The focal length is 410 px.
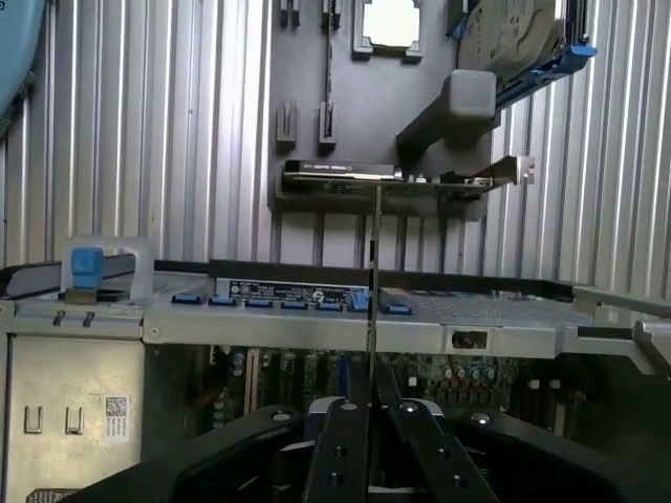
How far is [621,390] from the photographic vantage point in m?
0.319

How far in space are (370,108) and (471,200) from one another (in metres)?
0.124

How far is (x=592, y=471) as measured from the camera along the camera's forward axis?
0.256 feet

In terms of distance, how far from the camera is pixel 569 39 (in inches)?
9.39

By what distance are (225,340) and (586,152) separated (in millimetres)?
393

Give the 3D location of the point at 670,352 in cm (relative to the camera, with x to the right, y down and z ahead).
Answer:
(19.8, 5.7, 24.1)

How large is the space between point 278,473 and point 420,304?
20.5 centimetres

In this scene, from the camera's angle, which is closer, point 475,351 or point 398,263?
point 475,351

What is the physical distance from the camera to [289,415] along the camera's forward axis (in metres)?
0.104

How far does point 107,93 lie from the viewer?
1.183ft

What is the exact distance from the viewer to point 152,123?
365 mm

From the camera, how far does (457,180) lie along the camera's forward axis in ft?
1.019

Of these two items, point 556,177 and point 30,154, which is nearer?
point 30,154

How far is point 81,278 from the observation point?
211 mm

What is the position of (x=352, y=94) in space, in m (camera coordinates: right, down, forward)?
(0.017, -0.147, 0.375)

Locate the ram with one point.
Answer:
[375,284]

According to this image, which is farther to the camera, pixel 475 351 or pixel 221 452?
pixel 475 351

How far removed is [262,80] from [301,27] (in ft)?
0.191
